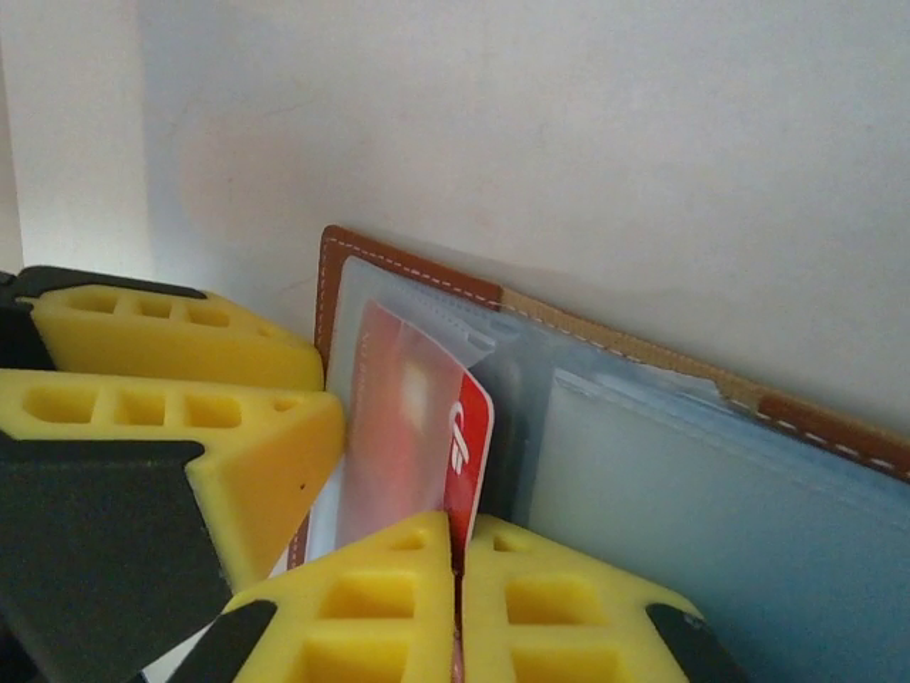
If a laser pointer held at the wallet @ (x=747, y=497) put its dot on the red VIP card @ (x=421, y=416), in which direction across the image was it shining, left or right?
left
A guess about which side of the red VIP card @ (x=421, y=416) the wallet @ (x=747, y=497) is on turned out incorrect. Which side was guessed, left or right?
left
